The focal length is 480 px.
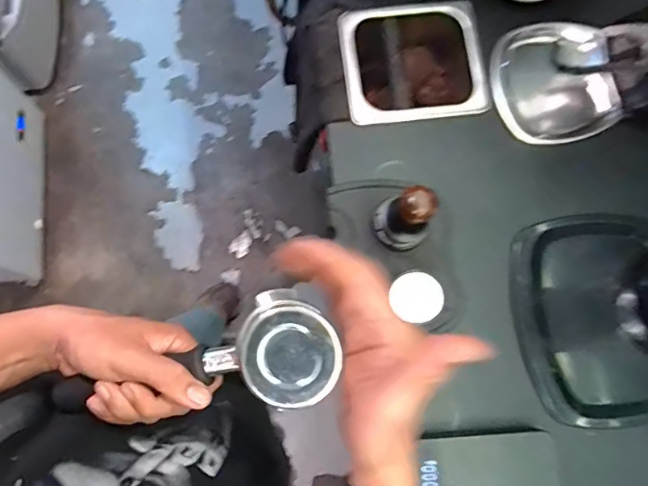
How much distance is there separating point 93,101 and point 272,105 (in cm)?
63.9

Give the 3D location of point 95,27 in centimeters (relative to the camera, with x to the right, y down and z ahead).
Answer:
(-85.2, -79.8, 174.2)

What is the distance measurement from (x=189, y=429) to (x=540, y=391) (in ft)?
1.36

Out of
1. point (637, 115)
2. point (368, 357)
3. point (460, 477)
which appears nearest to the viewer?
point (368, 357)

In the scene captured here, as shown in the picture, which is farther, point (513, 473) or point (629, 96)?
point (629, 96)

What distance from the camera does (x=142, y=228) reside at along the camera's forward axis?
1542mm

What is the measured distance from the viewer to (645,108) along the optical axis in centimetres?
63.7

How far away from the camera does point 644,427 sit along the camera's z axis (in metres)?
0.58

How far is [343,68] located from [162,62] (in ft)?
4.32

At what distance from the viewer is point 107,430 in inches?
13.71

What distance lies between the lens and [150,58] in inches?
68.14

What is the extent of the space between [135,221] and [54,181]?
1.007 ft

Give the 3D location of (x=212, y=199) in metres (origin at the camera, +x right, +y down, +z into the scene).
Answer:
(-0.382, -0.146, 1.607)

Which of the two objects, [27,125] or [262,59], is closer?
[27,125]

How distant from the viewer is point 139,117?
5.494 ft

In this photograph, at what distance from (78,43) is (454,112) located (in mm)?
1606

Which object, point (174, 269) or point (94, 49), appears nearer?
point (174, 269)

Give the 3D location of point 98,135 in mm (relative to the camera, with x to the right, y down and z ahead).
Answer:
(-788, -373, 1622)

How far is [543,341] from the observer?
2.035 ft

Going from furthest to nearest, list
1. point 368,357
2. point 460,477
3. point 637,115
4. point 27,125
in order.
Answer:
point 27,125 > point 637,115 > point 460,477 > point 368,357

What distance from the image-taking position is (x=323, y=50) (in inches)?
26.32

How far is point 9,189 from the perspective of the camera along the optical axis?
1.31m

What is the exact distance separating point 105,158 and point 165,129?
0.752ft
